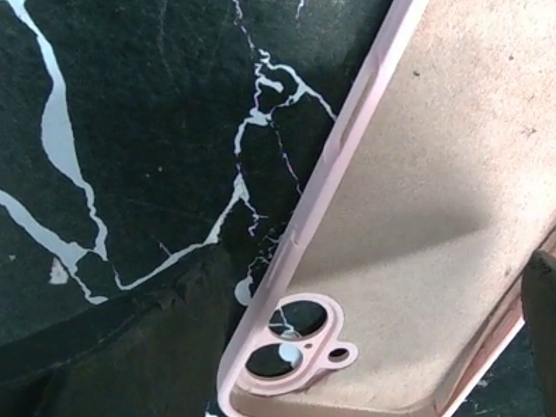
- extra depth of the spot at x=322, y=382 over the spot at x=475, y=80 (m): 0.05
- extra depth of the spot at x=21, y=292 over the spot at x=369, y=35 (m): 0.03
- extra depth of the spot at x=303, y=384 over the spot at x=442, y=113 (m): 0.04
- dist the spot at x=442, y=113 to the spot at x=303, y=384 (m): 0.09
